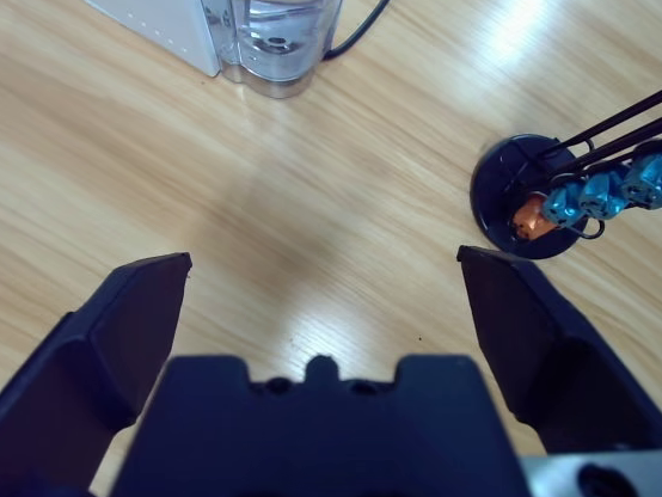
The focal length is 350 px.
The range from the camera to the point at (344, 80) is 315mm.
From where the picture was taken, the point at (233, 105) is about 299mm away.
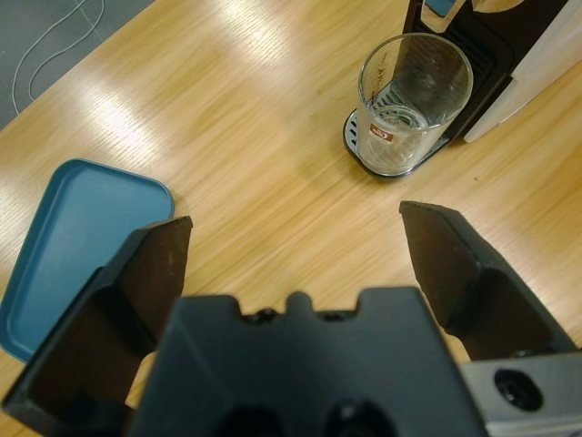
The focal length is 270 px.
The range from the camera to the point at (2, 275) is 325mm.
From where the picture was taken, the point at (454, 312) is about 82mm away.
